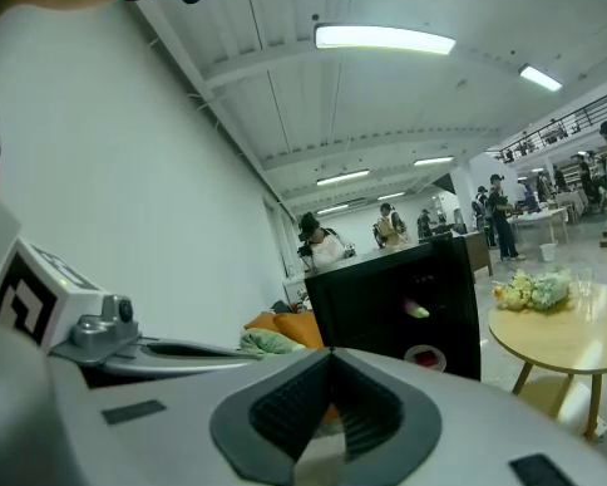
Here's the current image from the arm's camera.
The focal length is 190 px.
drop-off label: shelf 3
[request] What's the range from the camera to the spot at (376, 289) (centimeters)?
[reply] 46.5
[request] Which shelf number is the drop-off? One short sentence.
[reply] The drop-off is shelf 3.
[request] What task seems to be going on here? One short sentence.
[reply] The gripper's jaws look empty and no clear task is visible, though it's pointed towards a dark cabinet with a few items in it.
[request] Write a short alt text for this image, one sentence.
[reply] Tilted wide-angle view from a gripper in a large white hall, with a black cabinet, a round table and people in the background.
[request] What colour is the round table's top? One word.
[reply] Tan
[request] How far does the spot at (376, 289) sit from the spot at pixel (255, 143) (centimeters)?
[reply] 291.8
